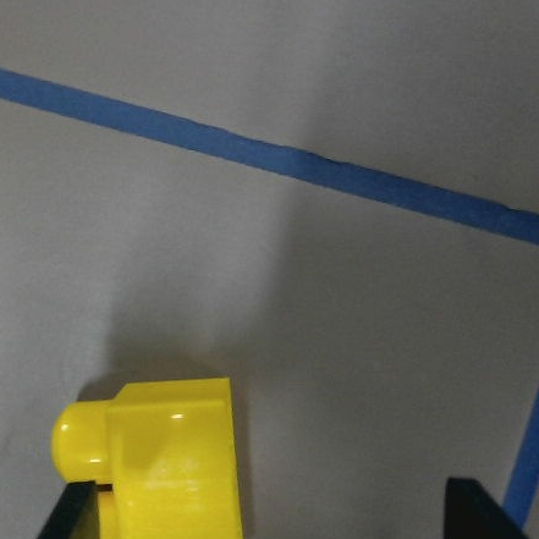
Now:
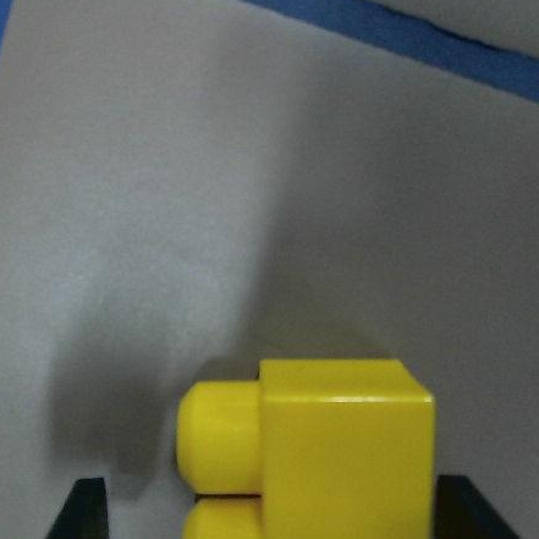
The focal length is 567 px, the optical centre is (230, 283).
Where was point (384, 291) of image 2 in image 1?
[214, 327]
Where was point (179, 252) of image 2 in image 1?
[59, 306]
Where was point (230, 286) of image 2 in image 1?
[99, 329]
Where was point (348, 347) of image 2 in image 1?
[192, 370]
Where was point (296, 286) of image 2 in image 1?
[149, 327]
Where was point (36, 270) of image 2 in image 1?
out of view
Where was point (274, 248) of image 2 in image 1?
[130, 299]
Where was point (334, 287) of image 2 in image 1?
[177, 326]
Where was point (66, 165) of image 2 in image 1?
out of view
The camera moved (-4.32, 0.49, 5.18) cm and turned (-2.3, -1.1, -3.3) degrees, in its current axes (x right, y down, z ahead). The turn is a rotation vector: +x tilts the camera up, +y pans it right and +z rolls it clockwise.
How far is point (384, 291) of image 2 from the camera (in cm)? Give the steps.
In image 1: (214, 327)
Lens distortion: small
With the camera's turn undone = (214, 327) rotated by (2.3, 1.1, 3.3) degrees = (223, 303)
Disparity in x = 223 - 384 = -161 px
Pixels from centre = 223 - 230 = -7 px
Depth = (focal length * move right - pixels from centre * move ahead) / disparity = (567 * (-4.32) - (-7) * 5.18) / (-161) = (-2449.44 - (-36.26)) / (-161) = -2413.18 / (-161) = 15.0 cm
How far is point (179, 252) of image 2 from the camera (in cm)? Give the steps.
In image 1: (59, 306)
Lens distortion: small
With the camera's turn undone = (59, 306) rotated by (2.3, 1.1, 3.3) degrees = (71, 274)
Disparity in x = 71 - 179 = -108 px
Pixels from centre = 71 - 230 = -159 px
Depth = (focal length * move right - pixels from centre * move ahead) / disparity = (567 * (-4.32) - (-159) * 5.18) / (-108) = (-2449.44 - (-823.62)) / (-108) = -1625.82 / (-108) = 15.1 cm
